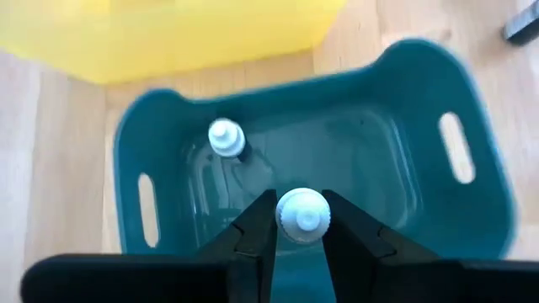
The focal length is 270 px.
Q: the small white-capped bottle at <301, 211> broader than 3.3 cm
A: no
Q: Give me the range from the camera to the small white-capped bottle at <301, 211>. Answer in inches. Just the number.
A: 3.2
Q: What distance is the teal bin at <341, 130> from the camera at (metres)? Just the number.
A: 0.171
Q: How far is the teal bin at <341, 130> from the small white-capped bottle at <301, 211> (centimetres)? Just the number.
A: 10.2
